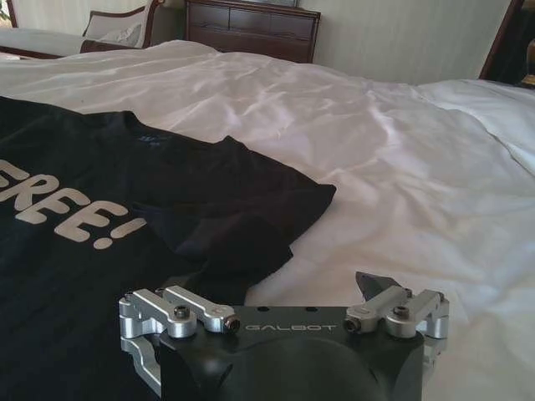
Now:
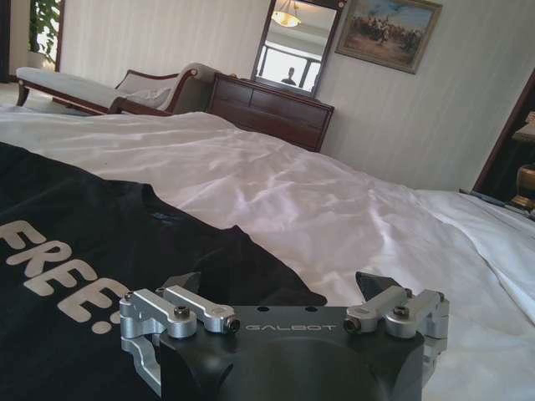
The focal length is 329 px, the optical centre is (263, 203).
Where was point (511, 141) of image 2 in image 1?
[520, 14]
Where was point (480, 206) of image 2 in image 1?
[488, 88]
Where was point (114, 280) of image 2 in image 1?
[108, 201]
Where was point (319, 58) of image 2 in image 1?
out of view
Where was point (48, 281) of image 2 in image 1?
[39, 211]
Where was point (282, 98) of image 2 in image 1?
[263, 13]
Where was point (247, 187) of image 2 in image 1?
[236, 103]
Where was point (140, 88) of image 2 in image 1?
[108, 30]
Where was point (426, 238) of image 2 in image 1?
[432, 125]
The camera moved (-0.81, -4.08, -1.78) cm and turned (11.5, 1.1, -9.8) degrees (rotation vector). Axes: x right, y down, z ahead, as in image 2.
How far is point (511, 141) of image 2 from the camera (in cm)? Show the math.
Match in image 1: (520, 14)
Lens distortion: small
Corrected for the turn = (520, 14) rotated by (-11.5, -1.1, 9.8) degrees = (512, 136)
Disparity in y = 136 - 141 = -5 px, too small to triangulate
Depth ≈ 290.8 cm
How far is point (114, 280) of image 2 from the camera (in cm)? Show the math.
Match in image 1: (108, 201)
Lens distortion: small
Corrected for the turn = (108, 201) rotated by (-11.5, -1.1, 9.8) degrees = (95, 240)
Disparity in y = 240 - 280 = -40 px
Pixels from centre = 240 - 203 = 37 px
Depth = (focal length × move down - pixels from centre × move ahead) / disparity = (329 × (-4.08) - 37 × (-1.78)) / (-40) = (-1342.32 - (-65.86)) / (-40) = -1276.46 / (-40) = 31.9 cm
